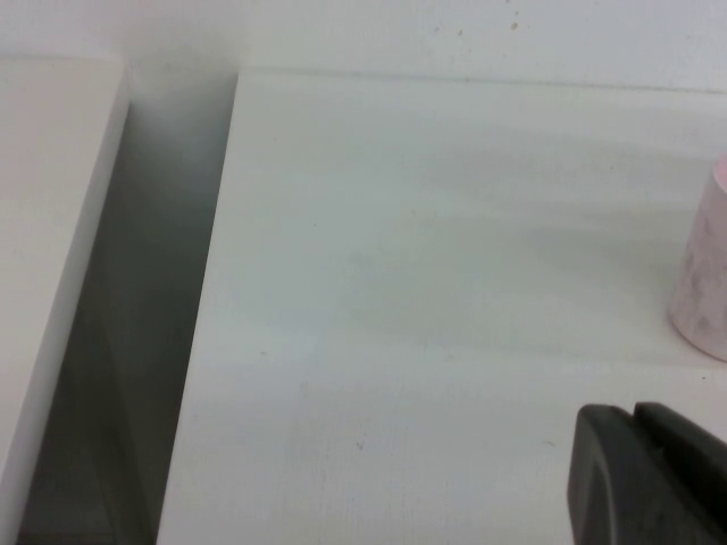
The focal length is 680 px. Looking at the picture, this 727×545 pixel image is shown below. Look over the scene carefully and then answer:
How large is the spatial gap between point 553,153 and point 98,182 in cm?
32.2

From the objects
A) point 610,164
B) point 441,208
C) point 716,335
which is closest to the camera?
point 716,335

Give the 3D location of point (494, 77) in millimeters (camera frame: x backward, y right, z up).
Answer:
(-592, 116, 175)

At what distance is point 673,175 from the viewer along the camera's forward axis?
19.43 inches

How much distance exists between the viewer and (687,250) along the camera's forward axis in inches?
13.99

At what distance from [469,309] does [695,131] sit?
0.304 m

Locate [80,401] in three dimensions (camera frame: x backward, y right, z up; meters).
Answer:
(-0.850, -0.343, -0.147)

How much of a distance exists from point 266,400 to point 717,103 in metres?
0.489

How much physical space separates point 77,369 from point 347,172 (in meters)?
0.508

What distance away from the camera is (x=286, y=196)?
439 mm

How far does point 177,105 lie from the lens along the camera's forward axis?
60.0 cm

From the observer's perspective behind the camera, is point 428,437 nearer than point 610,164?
Yes

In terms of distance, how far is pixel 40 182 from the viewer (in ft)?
1.459

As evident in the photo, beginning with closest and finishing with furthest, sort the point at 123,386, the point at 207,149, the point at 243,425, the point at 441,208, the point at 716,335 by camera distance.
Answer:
the point at 243,425 < the point at 716,335 < the point at 441,208 < the point at 207,149 < the point at 123,386

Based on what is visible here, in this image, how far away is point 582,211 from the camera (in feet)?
1.476

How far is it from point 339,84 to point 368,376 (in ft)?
1.037

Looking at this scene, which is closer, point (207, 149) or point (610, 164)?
point (610, 164)

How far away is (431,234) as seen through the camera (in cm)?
42.0

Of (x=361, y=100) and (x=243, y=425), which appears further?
(x=361, y=100)

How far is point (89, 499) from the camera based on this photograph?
982mm

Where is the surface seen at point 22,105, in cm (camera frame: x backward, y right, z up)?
(-51.4, -25.1, 13.2)

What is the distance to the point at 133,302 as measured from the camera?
0.750 meters

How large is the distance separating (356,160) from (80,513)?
78.8 centimetres
